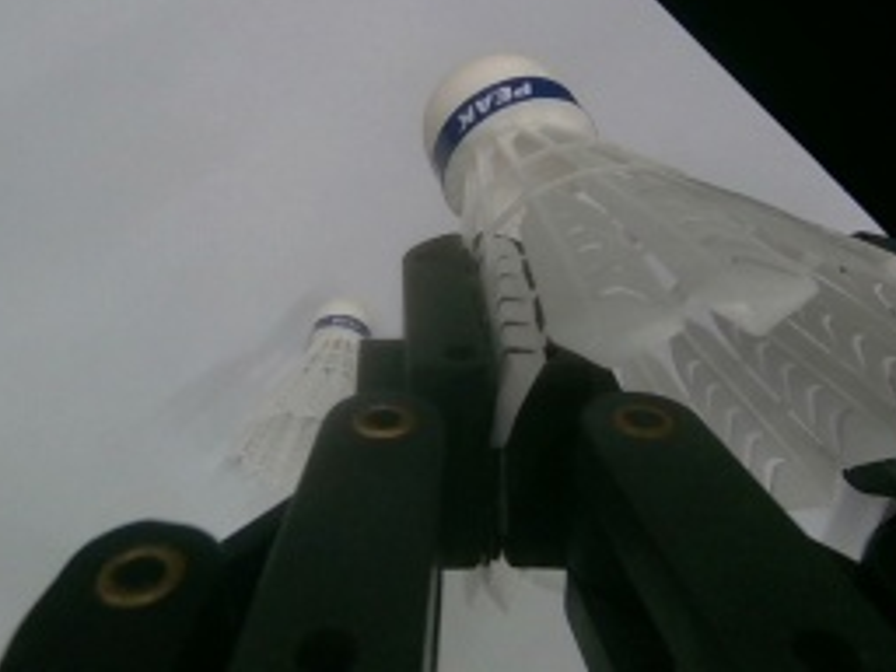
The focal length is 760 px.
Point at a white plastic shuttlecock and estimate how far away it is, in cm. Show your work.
Pixel: (316, 383)
Edge pixels: (257, 478), (362, 308)
Size in pixels = sqrt((362 - 257)^2 + (478 - 308)^2) = 200 px
Real size: about 8.2 cm
Distance = focal length * real size / size in pixels = 760 * 8.2 / 200 = 31.2 cm
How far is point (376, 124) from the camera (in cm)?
39.9
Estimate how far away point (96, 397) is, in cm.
29.7
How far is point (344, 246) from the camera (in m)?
0.363
